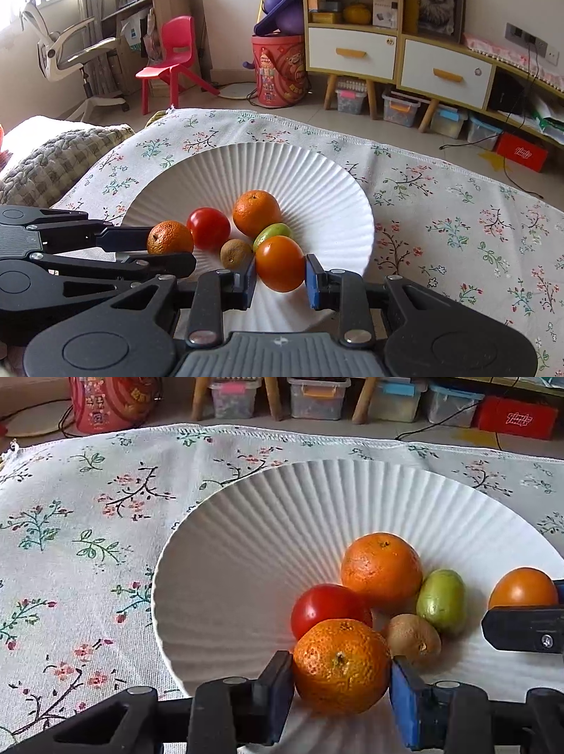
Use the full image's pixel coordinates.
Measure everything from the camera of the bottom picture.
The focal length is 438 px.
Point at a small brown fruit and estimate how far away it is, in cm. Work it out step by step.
Location: (413, 636)
Edges: (386, 628), (440, 650)
Apparent size = sqrt((440 - 386)^2 + (650 - 628)^2) = 58 px
Physical size ≈ 2.7 cm
Distance = focal length * physical size / apparent size = 438 * 2.7 / 58 = 20.4 cm
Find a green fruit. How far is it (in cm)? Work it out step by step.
Location: (440, 601)
Edges: (440, 568), (440, 633)
Apparent size = 633 - 568 = 65 px
Physical size ≈ 3.3 cm
Distance = focal length * physical size / apparent size = 438 * 3.3 / 65 = 22.2 cm
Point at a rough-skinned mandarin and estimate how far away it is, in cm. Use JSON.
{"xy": [341, 666], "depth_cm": 14.1}
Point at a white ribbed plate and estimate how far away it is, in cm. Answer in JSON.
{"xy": [248, 548], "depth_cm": 22.5}
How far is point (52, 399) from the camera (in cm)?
113.9
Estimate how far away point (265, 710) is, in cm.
10.3
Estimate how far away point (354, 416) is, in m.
1.180
